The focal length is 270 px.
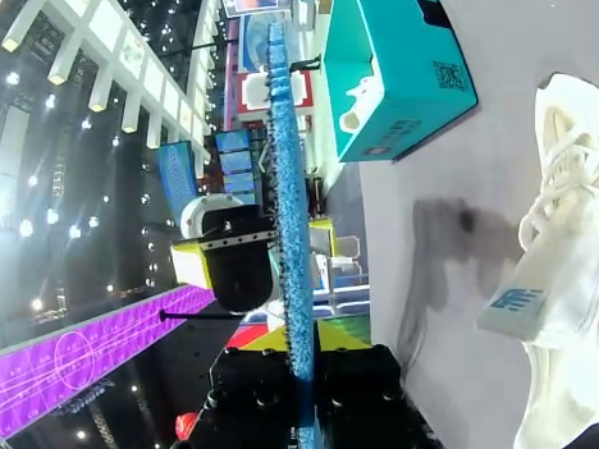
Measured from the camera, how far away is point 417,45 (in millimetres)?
268

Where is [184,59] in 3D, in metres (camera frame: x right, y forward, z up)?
(-3.819, 7.201, 5.452)

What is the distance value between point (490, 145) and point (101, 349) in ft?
23.266

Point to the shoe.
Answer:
(581,276)

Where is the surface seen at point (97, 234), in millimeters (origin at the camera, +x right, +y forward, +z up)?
(-4807, 5169, -247)

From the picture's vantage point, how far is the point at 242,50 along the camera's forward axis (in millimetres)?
6659

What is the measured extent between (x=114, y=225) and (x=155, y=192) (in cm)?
186.5

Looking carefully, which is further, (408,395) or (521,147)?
(408,395)

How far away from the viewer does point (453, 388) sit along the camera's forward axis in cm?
35.9

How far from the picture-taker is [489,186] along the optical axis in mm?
284

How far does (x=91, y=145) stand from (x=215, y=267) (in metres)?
6.915

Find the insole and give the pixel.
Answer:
[284, 204]

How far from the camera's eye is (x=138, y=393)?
17.630 ft

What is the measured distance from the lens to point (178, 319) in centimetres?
754.9

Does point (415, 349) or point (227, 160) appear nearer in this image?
point (415, 349)

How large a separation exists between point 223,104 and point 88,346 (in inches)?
313.00

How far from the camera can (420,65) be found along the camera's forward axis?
269 mm

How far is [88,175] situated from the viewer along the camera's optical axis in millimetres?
4838
